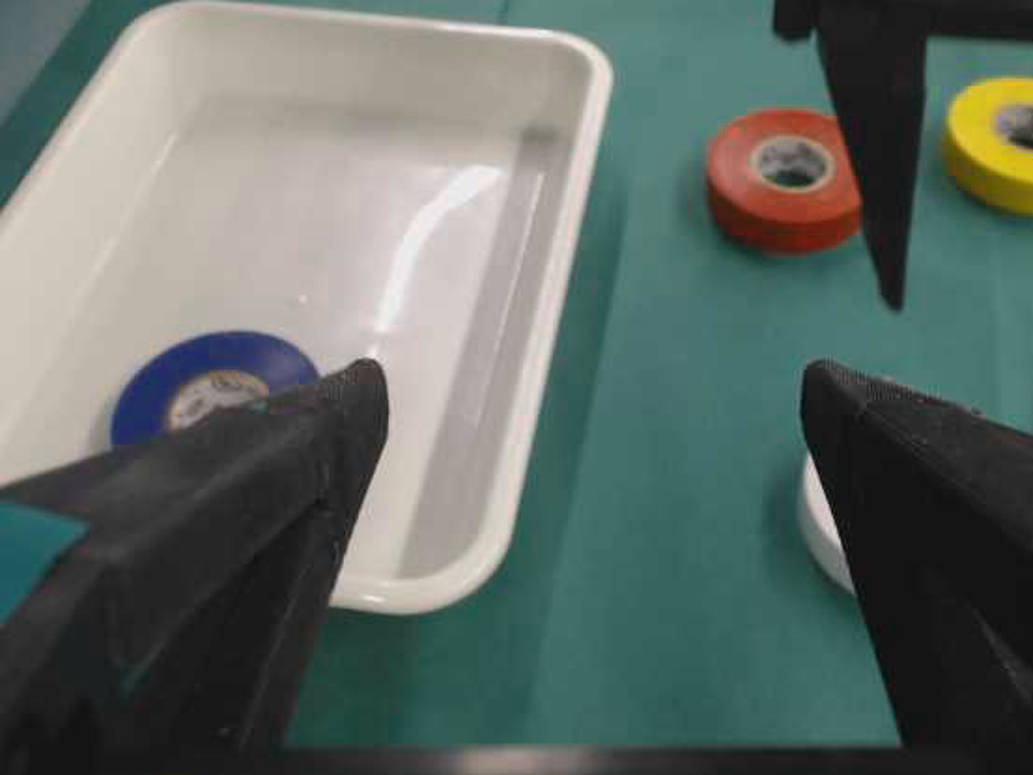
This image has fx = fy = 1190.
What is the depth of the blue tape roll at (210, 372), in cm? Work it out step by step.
Actual size ≈ 6.7 cm
Edges: (114, 409), (292, 345)
Size in the image = √((292 − 114)² + (409 − 345)²) = 189 px
Depth = focal length × actual size / size in the image = 1190 × 6.7 / 189 = 42.2 cm
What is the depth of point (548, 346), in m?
0.428
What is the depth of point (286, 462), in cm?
12.6
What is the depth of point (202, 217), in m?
0.522
